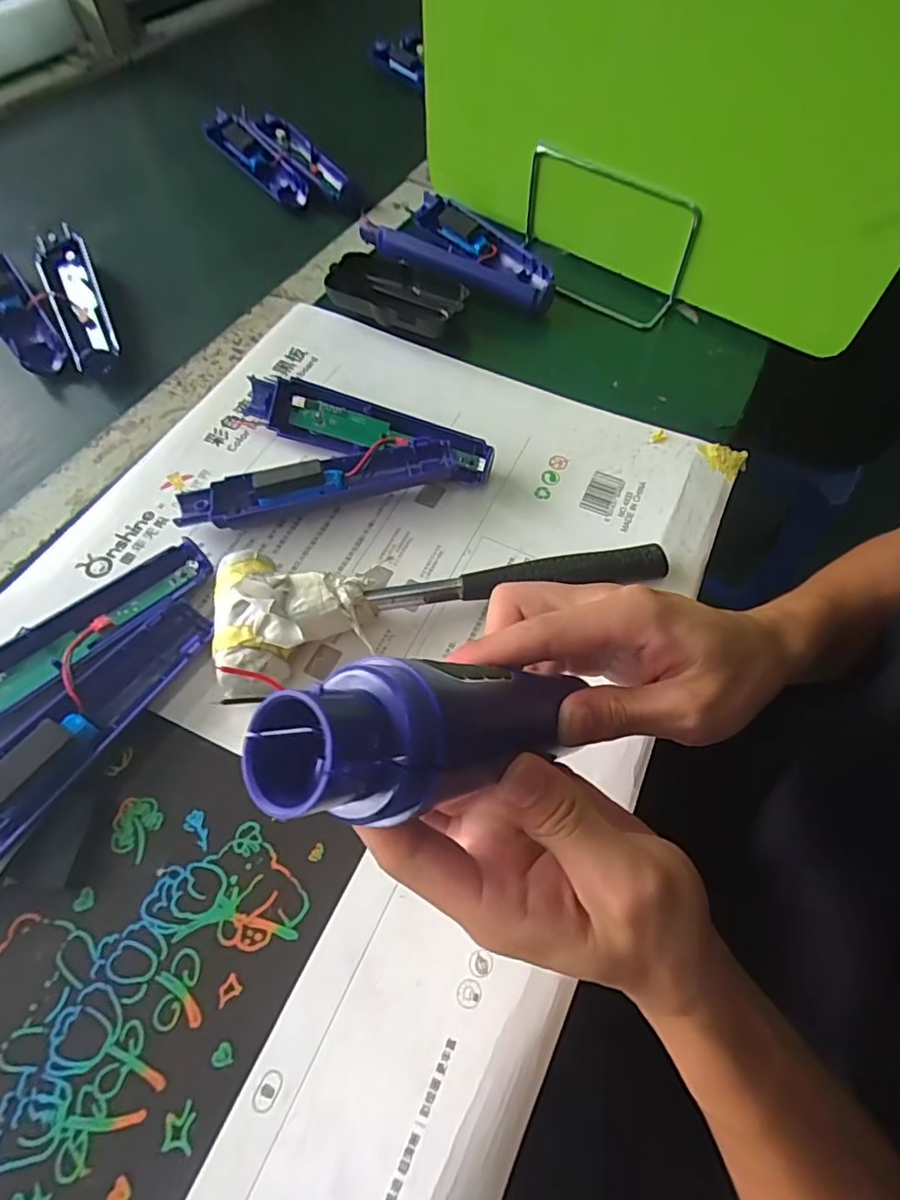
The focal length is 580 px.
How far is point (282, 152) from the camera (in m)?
0.57
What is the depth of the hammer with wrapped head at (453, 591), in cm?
33.0
